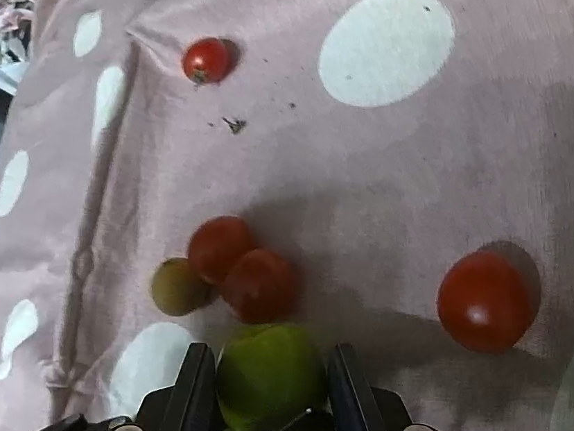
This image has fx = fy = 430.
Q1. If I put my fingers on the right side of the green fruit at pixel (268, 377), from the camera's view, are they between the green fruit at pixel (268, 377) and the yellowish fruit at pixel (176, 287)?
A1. no

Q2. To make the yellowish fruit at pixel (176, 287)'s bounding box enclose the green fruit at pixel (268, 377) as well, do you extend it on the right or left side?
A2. right

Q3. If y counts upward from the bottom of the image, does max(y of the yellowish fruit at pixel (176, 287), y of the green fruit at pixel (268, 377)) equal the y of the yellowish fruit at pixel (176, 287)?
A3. yes

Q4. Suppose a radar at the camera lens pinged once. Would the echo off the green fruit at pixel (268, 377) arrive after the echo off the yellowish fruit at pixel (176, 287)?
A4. no

